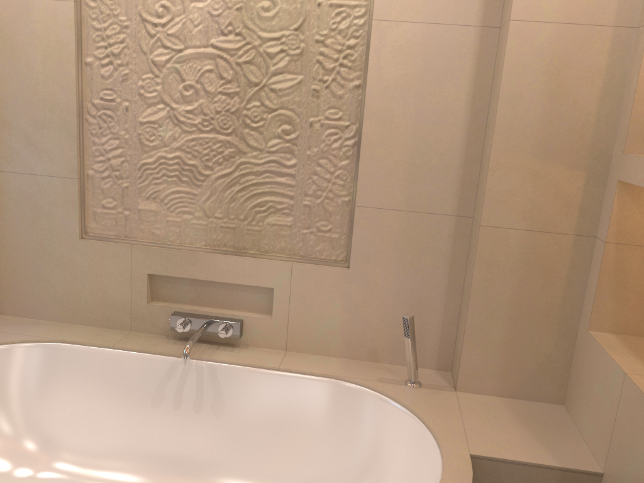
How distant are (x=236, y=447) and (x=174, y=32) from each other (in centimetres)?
151

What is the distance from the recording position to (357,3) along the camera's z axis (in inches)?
75.0

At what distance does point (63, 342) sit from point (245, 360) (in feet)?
2.32

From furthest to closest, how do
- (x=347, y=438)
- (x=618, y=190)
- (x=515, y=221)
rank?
(x=347, y=438), (x=515, y=221), (x=618, y=190)

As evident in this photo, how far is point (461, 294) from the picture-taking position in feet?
6.73

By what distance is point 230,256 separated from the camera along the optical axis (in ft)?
7.00

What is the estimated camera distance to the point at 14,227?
222cm

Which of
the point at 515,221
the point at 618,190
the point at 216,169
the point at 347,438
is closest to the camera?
the point at 618,190

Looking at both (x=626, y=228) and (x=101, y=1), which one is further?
(x=101, y=1)

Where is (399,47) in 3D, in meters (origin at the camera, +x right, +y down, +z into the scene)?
(0.26, -0.66, 1.89)

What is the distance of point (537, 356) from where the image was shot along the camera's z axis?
75.3 inches

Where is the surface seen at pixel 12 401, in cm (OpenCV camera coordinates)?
(-115, 59, 207)

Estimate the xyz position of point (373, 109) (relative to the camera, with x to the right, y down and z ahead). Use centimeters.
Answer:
(18, -46, 195)

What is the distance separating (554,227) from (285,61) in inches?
42.5

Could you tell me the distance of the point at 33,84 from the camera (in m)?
2.09

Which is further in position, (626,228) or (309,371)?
(309,371)

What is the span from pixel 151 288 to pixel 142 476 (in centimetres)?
70

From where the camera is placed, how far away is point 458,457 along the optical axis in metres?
1.59

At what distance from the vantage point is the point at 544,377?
1.92 metres

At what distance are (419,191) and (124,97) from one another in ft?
3.76

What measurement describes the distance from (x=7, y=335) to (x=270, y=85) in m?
1.38

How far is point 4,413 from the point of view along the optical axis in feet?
6.73

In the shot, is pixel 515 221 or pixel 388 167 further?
pixel 388 167
